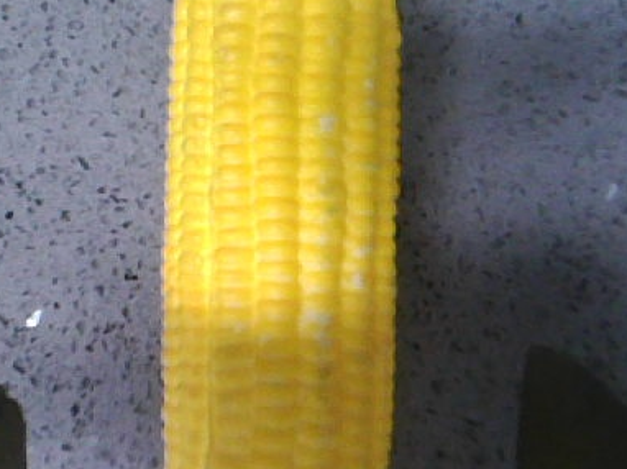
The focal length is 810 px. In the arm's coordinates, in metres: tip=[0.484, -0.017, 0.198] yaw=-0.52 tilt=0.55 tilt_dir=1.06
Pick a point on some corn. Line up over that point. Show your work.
Corn: pixel (284, 87)
Going straight down, the gripper lands at: (283, 425)
Gap right in the picture ~ 0.001 m
Gap up in the picture ~ 0.062 m
Picture right, in the arm's axes = (cos(yaw), sin(yaw)) = (cos(-0.52), sin(-0.52)) = (0.868, -0.497)
Picture up, in the arm's axes = (-sin(yaw), cos(yaw)) = (0.497, 0.868)
Move = gap right * picture right + gap up * picture up = 0.001 * (0.868, -0.497) + 0.062 * (0.497, 0.868) = (0.032, 0.053) m
Goal = tip + move = (0.484, -0.017) + (0.032, 0.053) = (0.516, 0.036) m
Distance to move = sqrt(0.032**2 + 0.053**2) = 0.062 m
Lined up already (within 0.02 m)? 0.062 >= 0.02, so no
